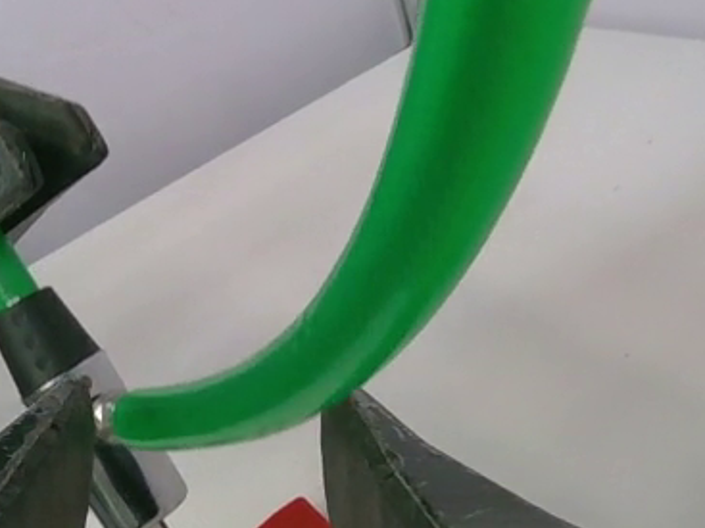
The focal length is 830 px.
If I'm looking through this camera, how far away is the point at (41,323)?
Somewhere near 17.1 centimeters.
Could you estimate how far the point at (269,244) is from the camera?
It's about 59.8 centimeters away.
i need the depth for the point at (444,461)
About 10.5 centimeters.
